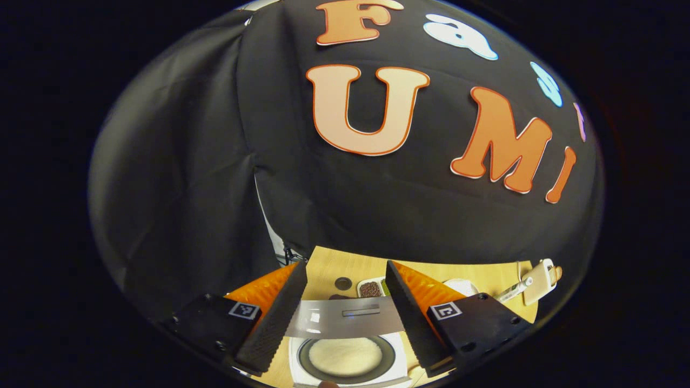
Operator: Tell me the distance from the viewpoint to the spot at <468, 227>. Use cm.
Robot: I'd say 49.3 cm.
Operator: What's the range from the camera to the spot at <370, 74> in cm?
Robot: I'd estimate 33.4 cm.
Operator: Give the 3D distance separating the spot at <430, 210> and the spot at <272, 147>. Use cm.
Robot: Around 60.5 cm, point to point.
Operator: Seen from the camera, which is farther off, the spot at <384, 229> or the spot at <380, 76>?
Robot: The spot at <384, 229> sits farther back.
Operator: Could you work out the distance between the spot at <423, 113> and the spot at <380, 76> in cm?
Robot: About 15.1 cm.
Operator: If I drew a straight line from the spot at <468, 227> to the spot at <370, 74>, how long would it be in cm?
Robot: It comes to 62.7 cm.
